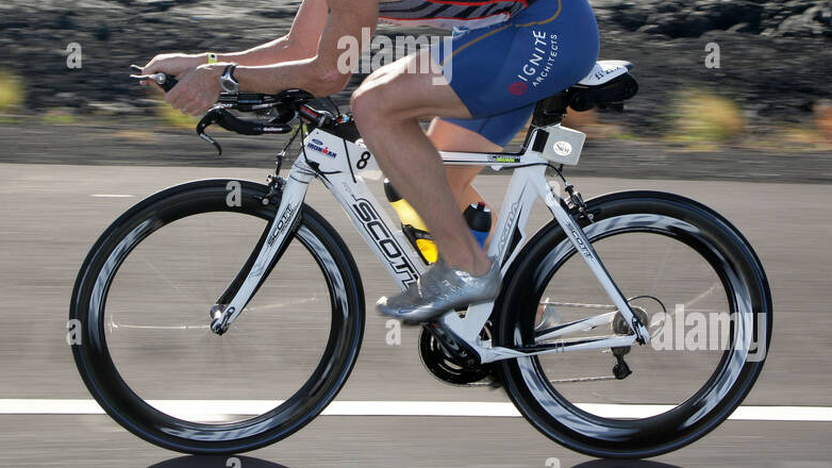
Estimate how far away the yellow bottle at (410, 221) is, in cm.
394.7
